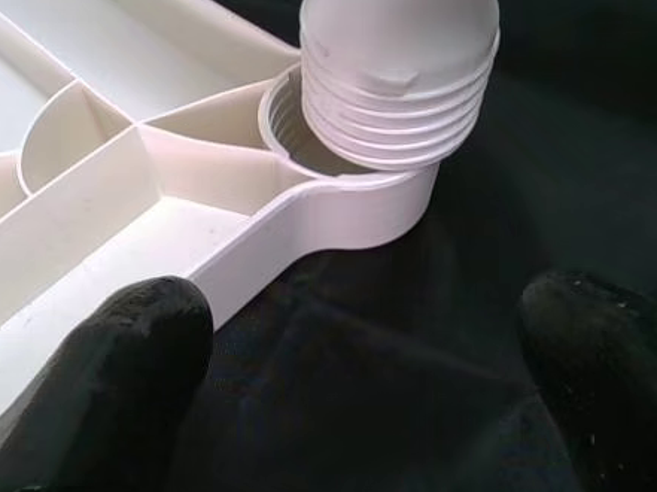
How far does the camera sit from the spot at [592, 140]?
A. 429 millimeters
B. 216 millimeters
B. 216 millimeters

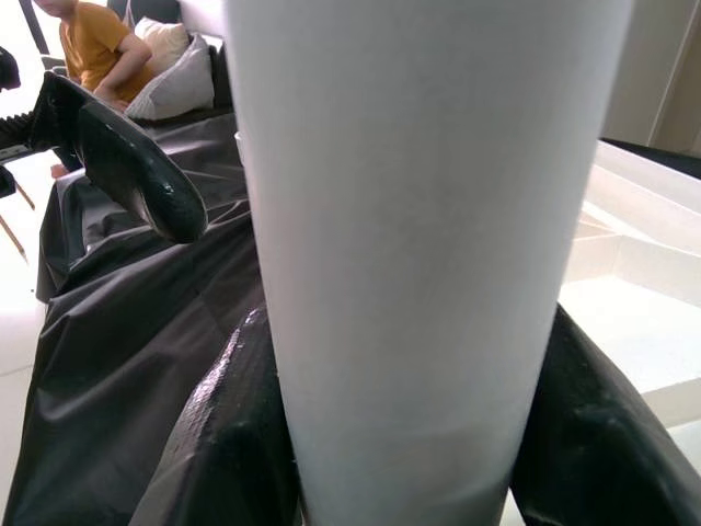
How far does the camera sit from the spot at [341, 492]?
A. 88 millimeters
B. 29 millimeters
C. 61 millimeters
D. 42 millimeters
C. 61 millimeters

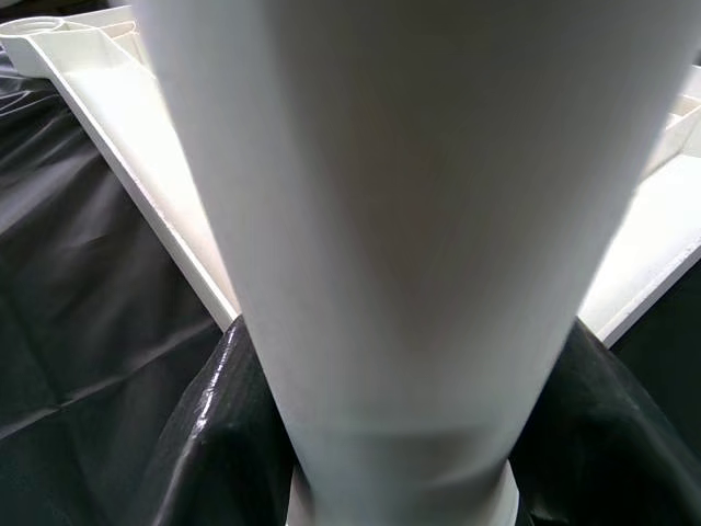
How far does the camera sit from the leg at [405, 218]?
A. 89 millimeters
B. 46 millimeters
B. 46 millimeters

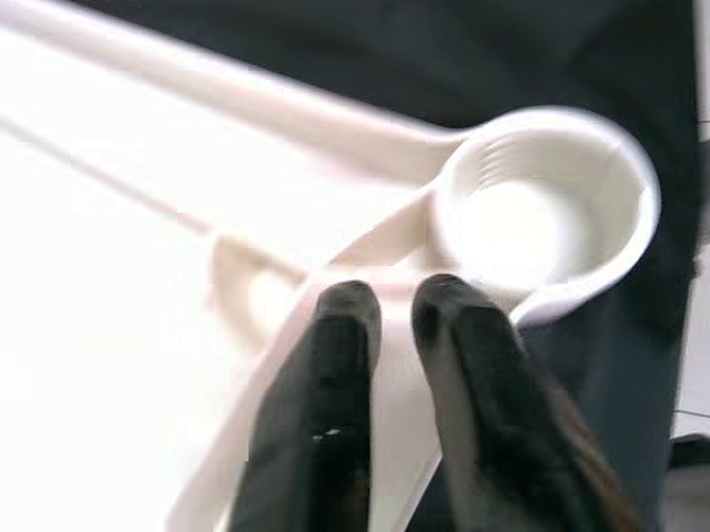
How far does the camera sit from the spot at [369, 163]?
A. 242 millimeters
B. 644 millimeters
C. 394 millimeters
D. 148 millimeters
D. 148 millimeters

